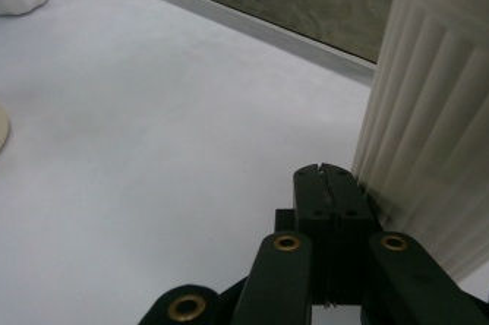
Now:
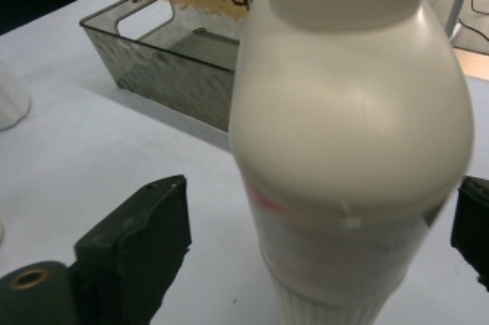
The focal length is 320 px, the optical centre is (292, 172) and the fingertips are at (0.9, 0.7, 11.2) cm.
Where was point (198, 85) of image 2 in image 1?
out of view
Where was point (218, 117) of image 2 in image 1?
[293, 20]
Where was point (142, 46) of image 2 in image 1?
out of view
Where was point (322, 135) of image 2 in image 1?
out of view
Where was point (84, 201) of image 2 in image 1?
[117, 101]
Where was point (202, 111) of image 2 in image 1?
[272, 13]
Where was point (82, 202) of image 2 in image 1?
[115, 102]
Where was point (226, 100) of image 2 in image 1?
out of view
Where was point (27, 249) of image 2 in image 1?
[40, 151]
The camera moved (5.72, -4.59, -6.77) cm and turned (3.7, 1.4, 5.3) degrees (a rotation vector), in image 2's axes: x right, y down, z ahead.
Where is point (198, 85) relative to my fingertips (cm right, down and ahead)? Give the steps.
Match in image 1: out of view, so can't triangulate
Depth by eye: about 27.9 cm
Right of the camera = (x - centre x) * depth / focal length = (198 - 292) * 27.9 / 320 = -8.2 cm
Down from the camera = (y - centre y) * depth / focal length = (85 - 172) * 27.9 / 320 = -7.6 cm
From the fingertips = (right, down, depth) - fingertips = (-8.2, -7.6, 27.9) - (0.9, 0.7, 11.2) = (-9.1, -8.3, 16.7) cm
Between the fingers? no
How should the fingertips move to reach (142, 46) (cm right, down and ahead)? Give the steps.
Match in image 1: out of view, so can't triangulate
Depth by eye: about 27.9 cm
Right of the camera: about -13.2 cm
Down from the camera: about -11.1 cm
From the fingertips = (right, down, depth) - fingertips = (-13.2, -11.1, 27.9) - (0.9, 0.7, 11.2) = (-14.1, -11.8, 16.7) cm
Between the fingers? no
